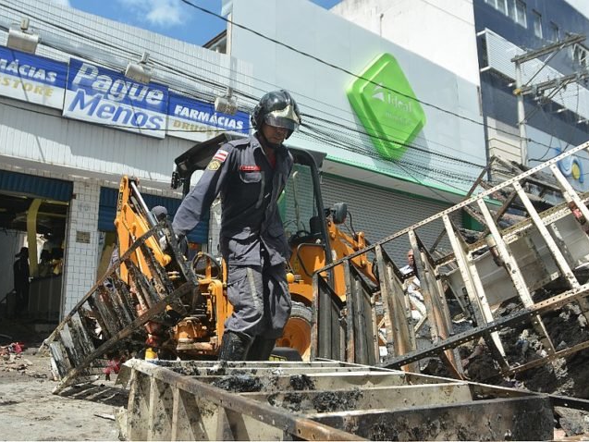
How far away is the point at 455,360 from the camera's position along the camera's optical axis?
3.64 meters

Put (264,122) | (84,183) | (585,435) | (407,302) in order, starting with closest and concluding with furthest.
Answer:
(585,435), (264,122), (407,302), (84,183)

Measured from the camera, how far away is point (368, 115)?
42.0 ft

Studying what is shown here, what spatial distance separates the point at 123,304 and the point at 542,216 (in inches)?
152

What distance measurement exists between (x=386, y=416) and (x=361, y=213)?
39.0ft

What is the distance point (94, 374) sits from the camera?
471 cm

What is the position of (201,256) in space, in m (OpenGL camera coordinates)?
(-0.96, -0.37, -5.17)

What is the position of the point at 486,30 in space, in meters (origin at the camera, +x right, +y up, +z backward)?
(6.92, 6.83, -17.81)

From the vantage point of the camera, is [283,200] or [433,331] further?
[283,200]

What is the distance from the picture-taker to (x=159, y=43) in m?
9.64

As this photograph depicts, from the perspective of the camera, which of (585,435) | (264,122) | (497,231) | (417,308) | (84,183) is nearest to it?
(585,435)

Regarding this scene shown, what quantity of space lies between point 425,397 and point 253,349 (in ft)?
4.04

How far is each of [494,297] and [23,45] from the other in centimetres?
744

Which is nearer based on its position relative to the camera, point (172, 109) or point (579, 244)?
point (579, 244)

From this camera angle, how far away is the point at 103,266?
9068 millimetres

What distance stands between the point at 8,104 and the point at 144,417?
7.44 metres

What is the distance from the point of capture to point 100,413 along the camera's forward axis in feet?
12.1

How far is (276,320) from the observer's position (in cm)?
311

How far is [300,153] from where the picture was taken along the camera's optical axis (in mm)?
5508

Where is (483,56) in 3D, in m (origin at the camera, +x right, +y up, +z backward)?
(6.75, 5.87, -17.72)

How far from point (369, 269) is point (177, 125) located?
510 cm

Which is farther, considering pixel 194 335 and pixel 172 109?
pixel 172 109

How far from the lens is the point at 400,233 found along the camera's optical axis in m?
4.83
